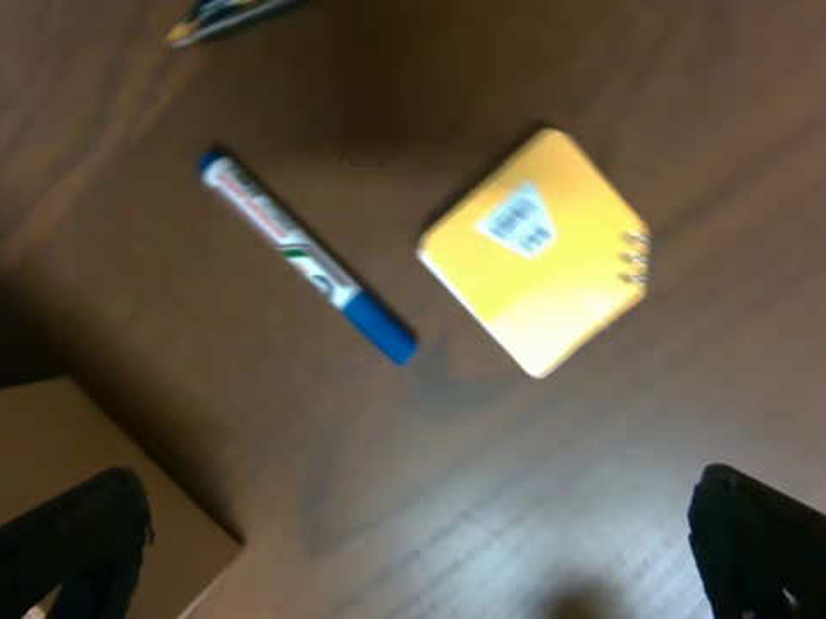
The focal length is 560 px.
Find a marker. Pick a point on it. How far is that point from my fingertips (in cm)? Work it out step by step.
Where the fingertips would meet: at (413, 511), depth ≈ 9.5 cm
Marker: at (226, 179), depth ≈ 26.3 cm
Forward = object depth - fingertip depth = 26.3 - 9.5 = 16.8 cm
Right of the fingertips ≈ -8.9 cm
Down from the fingertips ≈ -9.5 cm
Total distance = √(forward² + right² + down²) = √(16.8² + (-8.9)² + (-9.5)²) = 21.3 cm
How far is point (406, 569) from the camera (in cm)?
27.6
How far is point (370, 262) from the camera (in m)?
0.270
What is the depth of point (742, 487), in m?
0.082
